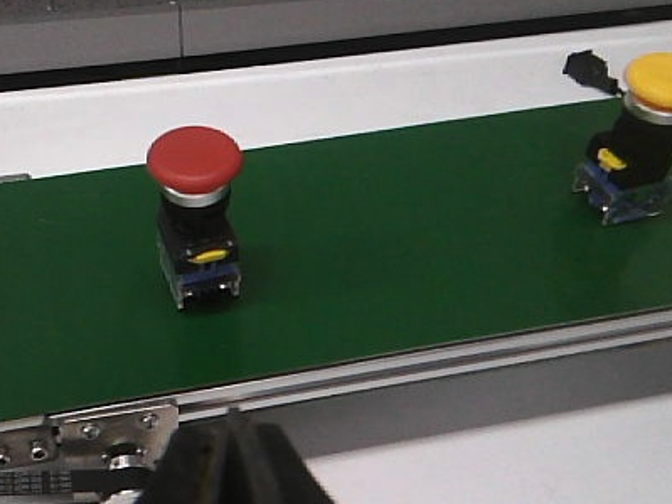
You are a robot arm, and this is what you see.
Prompt: Tell me if the red button @ <192, 159> would slide into a 2 centimetres opening without touching the sides. (yes/no)
Response: no

Prompt: What distance separates the red button @ <192, 159> from the camera? Tell me briefly.
Response: About 32.2 centimetres from the camera.

Prompt: how far is the green conveyor belt @ <21, 302> from the red button @ <192, 159> in real life
Answer in a sentence.
Response: My estimate is 11.1 centimetres.

Prompt: I'd like the distance from the camera to the green conveyor belt. Answer in a sentence.
Response: The camera is 37.5 centimetres from the green conveyor belt.

